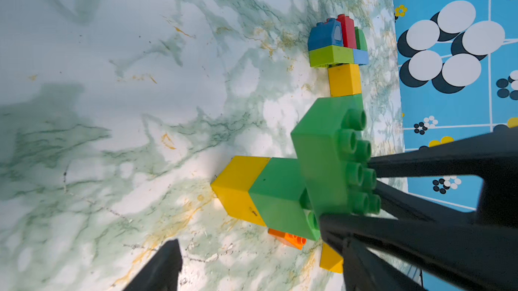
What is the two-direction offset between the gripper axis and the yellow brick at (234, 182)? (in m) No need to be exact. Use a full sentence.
The in-plane displacement from the gripper axis to the yellow brick at (234, 182) amounts to 0.02 m left and 0.03 m down.
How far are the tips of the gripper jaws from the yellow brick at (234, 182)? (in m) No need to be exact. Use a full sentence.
From the fingertips, the distance to the yellow brick at (234, 182) comes to 0.08 m.
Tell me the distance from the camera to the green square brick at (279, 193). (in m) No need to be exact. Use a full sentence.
The estimated depth of the green square brick at (279, 193) from the camera is 0.15 m.
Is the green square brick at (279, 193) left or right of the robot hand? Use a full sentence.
In the photo, the green square brick at (279, 193) is found to the right of the gripper.
